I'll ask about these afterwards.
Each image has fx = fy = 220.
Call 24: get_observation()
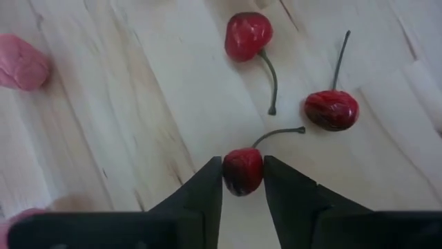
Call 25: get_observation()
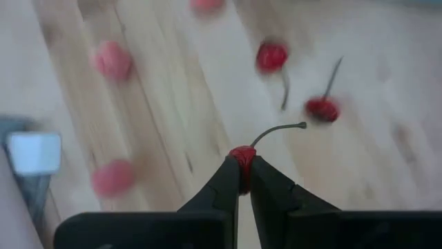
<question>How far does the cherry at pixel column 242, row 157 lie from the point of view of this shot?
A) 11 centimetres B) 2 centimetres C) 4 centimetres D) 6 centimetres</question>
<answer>A</answer>
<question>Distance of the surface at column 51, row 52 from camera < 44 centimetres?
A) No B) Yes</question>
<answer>B</answer>
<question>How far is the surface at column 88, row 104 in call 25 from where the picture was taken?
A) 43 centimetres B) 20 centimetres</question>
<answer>B</answer>
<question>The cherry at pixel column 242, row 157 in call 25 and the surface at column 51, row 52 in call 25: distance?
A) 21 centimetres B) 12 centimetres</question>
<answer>A</answer>
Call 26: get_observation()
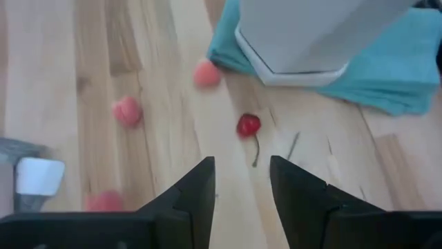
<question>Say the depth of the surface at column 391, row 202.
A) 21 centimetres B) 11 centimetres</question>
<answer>A</answer>
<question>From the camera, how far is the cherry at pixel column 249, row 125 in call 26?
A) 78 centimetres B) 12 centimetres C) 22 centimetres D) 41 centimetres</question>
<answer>C</answer>
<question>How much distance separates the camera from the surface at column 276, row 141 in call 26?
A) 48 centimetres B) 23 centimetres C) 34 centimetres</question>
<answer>B</answer>
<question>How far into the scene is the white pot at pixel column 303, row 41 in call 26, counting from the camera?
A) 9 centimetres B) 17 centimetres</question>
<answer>B</answer>
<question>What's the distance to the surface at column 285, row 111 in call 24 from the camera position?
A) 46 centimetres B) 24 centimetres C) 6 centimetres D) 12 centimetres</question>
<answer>D</answer>
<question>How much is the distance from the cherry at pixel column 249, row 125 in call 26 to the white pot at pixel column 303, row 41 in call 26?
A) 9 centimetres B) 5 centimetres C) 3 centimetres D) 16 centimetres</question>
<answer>A</answer>
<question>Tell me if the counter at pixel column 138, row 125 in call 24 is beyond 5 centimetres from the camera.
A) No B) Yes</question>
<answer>B</answer>
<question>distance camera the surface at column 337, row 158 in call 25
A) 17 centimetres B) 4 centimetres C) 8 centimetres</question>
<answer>A</answer>
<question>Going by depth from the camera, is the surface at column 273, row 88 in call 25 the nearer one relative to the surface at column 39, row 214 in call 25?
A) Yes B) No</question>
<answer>A</answer>
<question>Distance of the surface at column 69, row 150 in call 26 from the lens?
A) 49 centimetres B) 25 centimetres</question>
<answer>B</answer>
